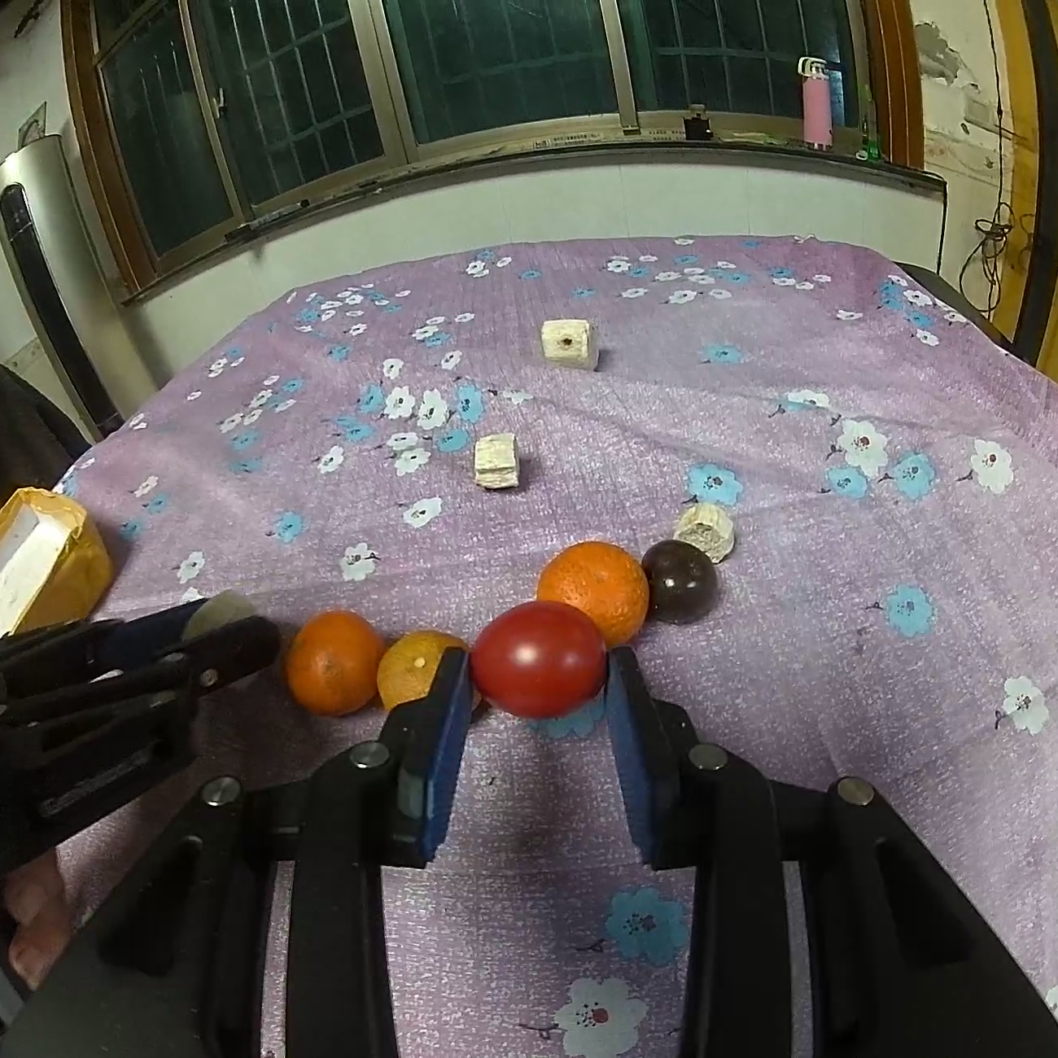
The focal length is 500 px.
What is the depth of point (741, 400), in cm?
20.9
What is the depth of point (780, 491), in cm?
18.4
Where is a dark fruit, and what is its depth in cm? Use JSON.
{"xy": [683, 574], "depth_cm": 14.6}
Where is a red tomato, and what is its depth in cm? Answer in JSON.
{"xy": [538, 659], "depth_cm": 10.4}
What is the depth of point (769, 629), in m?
0.146
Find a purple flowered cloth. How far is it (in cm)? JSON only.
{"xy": [954, 611], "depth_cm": 12.9}
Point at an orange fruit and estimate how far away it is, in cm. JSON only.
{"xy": [596, 578], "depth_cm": 13.9}
